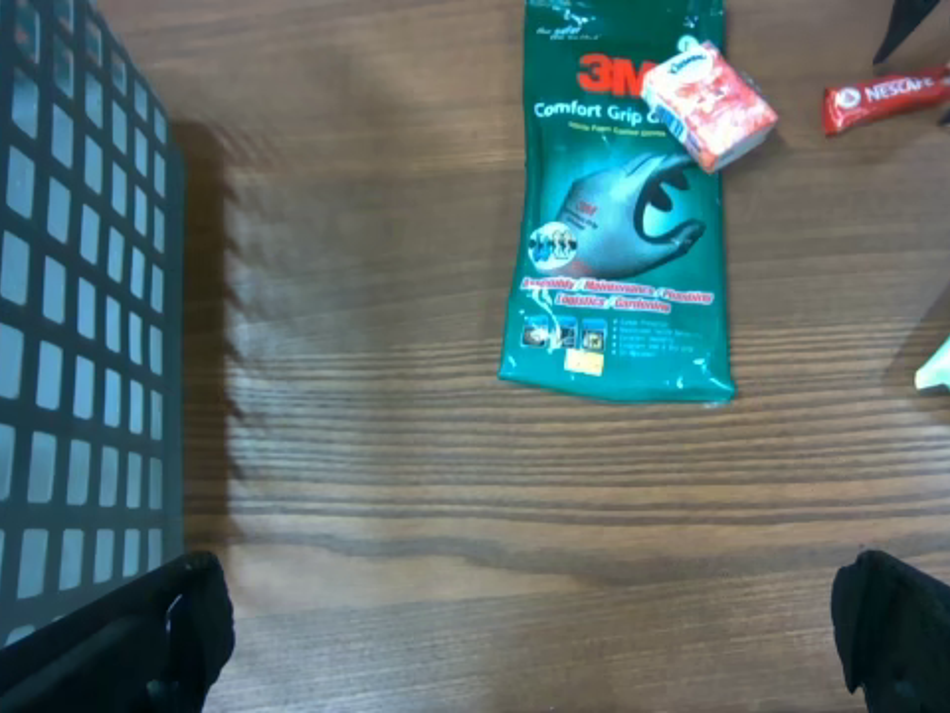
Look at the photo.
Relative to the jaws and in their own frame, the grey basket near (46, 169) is 8.1 inches left, 1.0 inches up and 7.9 inches forward.
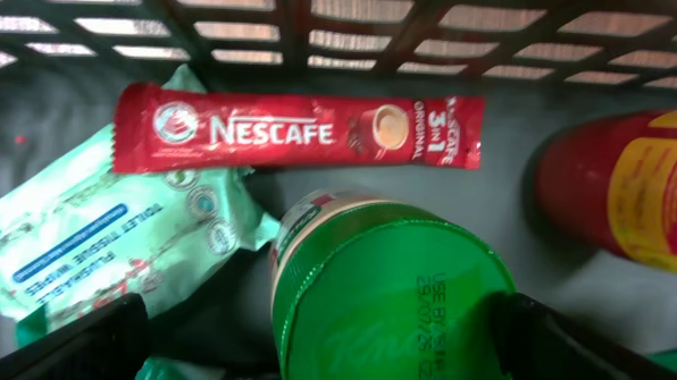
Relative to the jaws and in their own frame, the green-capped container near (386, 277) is 0.6 inches right, 0.5 inches up and 0.0 inches back.
